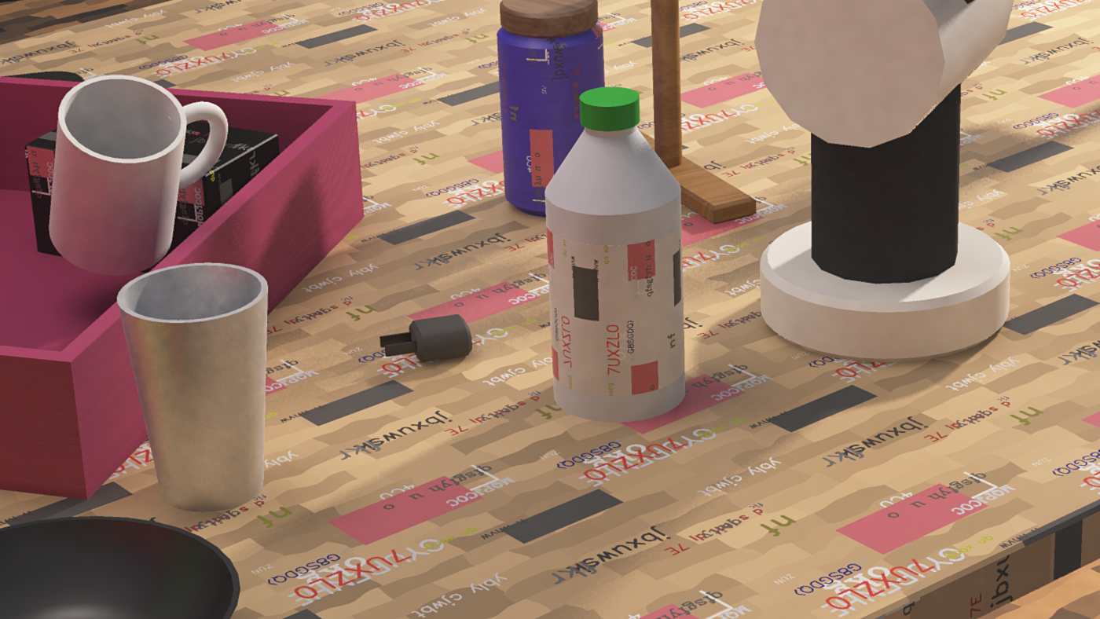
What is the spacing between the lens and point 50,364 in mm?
1357

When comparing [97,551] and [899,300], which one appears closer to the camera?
[97,551]

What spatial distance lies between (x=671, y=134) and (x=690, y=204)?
5.4 centimetres

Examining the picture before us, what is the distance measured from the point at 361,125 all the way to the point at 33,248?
27.4 centimetres

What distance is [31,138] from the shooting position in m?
1.751

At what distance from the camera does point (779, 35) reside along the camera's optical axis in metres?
1.449

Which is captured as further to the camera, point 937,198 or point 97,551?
point 937,198

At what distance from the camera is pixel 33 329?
5.148 ft

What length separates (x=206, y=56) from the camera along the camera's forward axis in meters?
2.010

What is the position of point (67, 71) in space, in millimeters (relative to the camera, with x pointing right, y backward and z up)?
(-343, -1992, 169)

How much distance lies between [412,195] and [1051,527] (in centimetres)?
56.1

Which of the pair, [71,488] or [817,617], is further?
[71,488]

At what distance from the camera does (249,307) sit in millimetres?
1327

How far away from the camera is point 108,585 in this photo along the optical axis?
1272 mm

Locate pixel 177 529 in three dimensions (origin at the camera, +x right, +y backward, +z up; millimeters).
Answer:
(-169, -1267, -100)

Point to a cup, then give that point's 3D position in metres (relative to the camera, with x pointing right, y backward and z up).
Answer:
(200,379), at (-0.166, -1.329, -0.033)

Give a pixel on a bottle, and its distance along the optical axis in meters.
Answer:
[615, 269], 1.404 meters

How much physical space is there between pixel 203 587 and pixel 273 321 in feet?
1.141

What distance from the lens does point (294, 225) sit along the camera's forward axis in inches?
63.26
